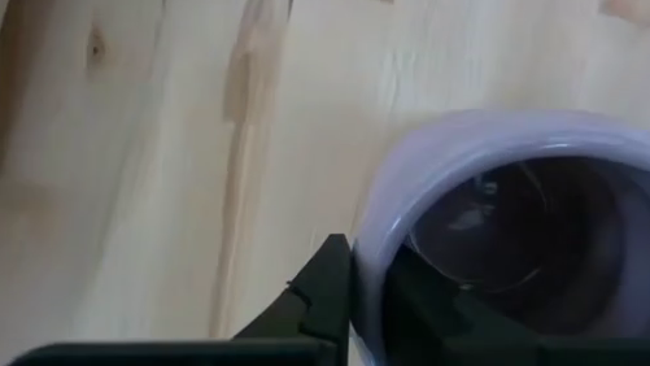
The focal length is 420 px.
(1) How far does the camera sit from the mug at (378, 225), in cm? Leave out the unit.
Solution: 8.9
